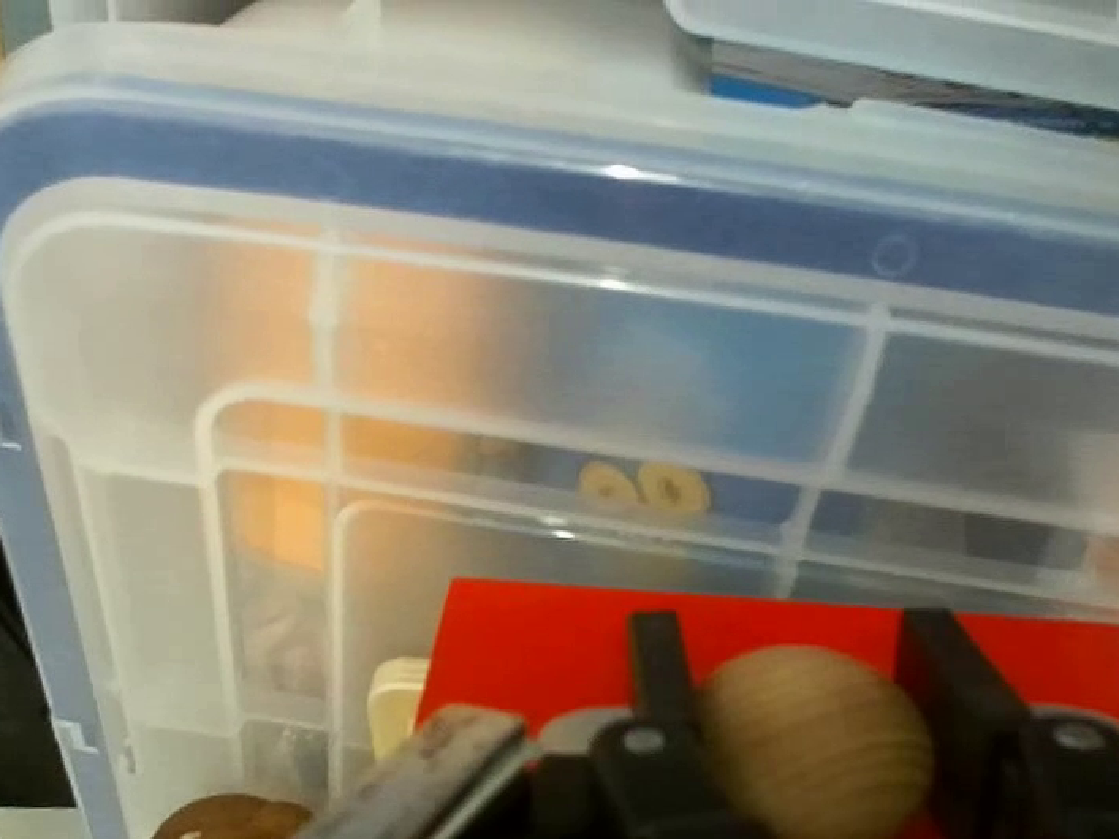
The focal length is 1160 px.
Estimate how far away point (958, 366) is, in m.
0.179
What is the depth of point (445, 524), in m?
0.211
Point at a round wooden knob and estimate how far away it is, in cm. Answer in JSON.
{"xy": [814, 725], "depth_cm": 14.6}
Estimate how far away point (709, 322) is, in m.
0.176
